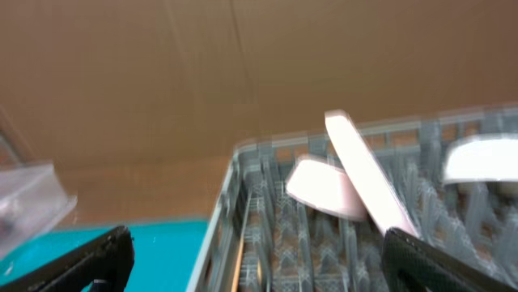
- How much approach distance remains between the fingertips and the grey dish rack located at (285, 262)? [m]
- About 0.181 m
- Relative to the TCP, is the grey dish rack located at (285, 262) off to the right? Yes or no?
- Yes
